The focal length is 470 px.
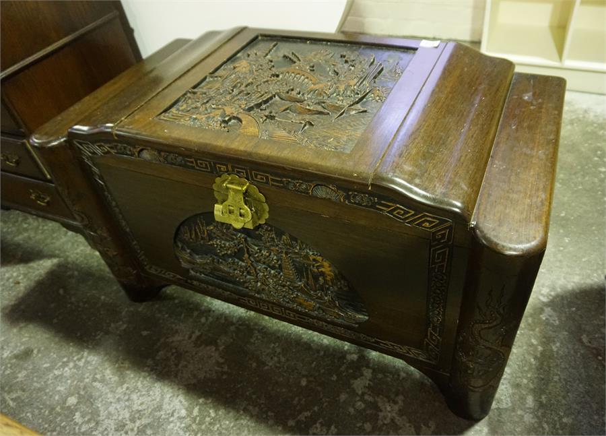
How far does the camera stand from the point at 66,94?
142 cm

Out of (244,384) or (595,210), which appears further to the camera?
(595,210)

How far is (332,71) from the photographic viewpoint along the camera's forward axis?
3.32 ft

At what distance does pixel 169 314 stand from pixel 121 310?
0.48 feet

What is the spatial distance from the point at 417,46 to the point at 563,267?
0.71 metres

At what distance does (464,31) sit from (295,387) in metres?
1.29

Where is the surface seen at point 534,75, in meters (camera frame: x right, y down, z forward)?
(0.49, -0.30, 0.99)

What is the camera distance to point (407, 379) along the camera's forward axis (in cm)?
110

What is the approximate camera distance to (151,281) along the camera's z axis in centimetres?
128

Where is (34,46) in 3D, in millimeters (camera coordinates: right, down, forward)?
(-750, -477, 1304)

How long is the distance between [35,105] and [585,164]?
1.66 meters

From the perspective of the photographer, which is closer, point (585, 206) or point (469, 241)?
point (469, 241)

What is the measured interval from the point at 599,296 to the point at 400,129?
77 cm

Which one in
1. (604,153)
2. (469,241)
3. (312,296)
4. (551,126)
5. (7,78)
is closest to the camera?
(469,241)

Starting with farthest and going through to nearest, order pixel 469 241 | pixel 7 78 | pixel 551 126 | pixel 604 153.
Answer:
pixel 604 153 → pixel 7 78 → pixel 551 126 → pixel 469 241

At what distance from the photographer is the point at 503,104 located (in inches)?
35.4

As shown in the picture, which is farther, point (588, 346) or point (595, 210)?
point (595, 210)

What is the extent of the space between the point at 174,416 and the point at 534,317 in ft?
2.97

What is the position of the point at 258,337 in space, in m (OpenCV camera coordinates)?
(-0.12, 0.31, 1.22)

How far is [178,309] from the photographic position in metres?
1.31

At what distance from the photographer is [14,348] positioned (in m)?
1.27

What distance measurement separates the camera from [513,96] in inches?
36.5

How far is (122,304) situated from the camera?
1350 mm
